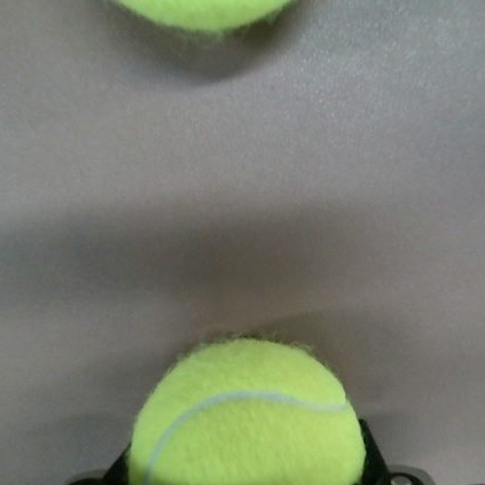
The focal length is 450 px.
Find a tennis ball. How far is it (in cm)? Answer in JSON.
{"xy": [248, 453], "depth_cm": 10.6}
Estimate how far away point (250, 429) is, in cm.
10.9
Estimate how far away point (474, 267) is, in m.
0.144
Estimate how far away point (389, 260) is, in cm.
14.3
